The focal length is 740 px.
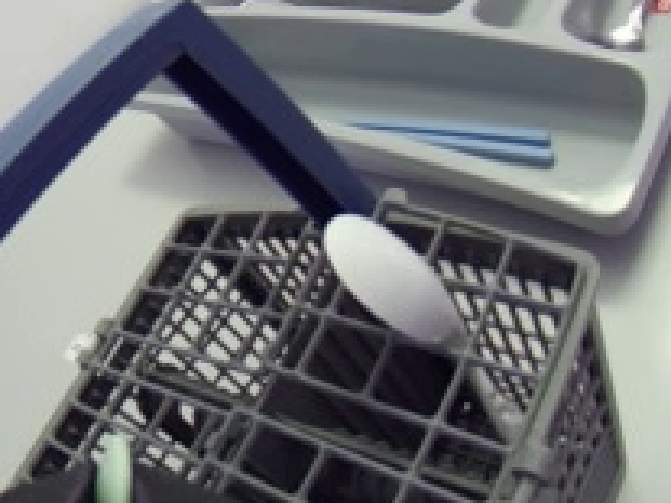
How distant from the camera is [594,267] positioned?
0.167m

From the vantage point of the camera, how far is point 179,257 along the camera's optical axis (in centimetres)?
24.2

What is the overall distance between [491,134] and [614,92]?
0.231 ft

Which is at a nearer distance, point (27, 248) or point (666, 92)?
point (666, 92)

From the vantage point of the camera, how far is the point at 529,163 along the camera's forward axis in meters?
0.353

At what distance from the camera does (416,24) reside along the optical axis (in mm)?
386

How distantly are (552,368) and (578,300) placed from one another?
18 mm

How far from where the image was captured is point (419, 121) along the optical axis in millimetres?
406

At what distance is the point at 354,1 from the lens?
49.2 centimetres

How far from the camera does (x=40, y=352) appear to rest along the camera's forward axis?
449 millimetres

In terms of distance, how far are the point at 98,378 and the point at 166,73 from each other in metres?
0.115

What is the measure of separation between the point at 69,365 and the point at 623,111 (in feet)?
1.135

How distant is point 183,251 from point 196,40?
0.105 meters

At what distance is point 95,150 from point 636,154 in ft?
1.431

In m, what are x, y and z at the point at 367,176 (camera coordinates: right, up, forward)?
(0.018, 0.040, 0.401)

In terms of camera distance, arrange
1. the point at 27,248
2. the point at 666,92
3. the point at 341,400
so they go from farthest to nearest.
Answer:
the point at 27,248 → the point at 666,92 → the point at 341,400

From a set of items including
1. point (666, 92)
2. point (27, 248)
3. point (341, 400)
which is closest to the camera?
point (341, 400)

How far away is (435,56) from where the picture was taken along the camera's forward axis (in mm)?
393

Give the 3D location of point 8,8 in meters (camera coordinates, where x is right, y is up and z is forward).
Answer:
(-0.298, 0.237, 0.621)

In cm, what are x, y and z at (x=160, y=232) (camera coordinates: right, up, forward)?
(-11.3, 1.3, 46.6)

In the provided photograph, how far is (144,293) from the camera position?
23.8 cm
